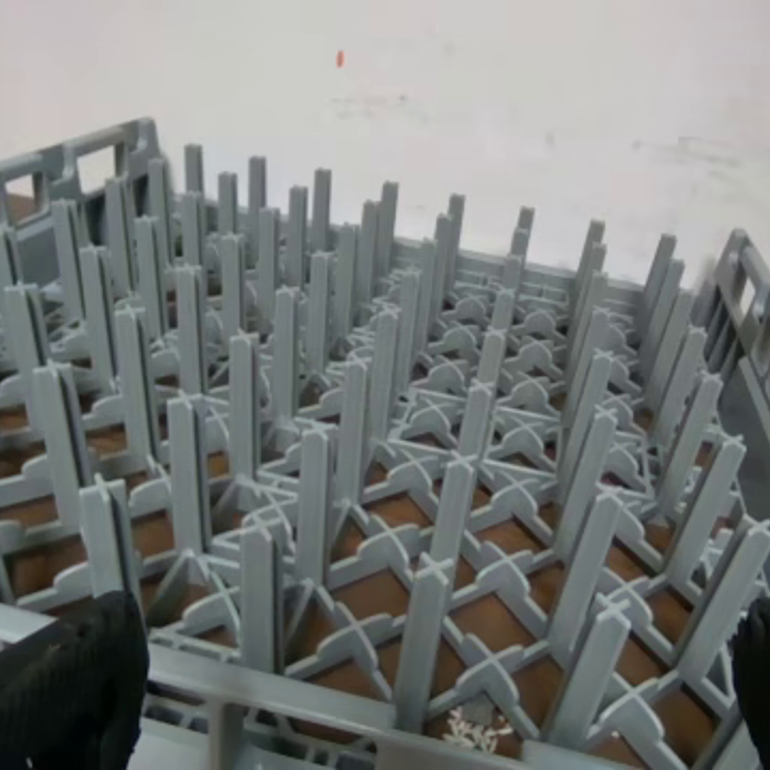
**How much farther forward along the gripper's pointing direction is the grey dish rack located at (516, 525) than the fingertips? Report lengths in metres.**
Around 0.215 metres.

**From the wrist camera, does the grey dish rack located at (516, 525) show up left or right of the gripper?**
Right.

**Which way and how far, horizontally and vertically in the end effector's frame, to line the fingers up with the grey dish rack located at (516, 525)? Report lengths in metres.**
Right 0.037 metres, down 0.146 metres.

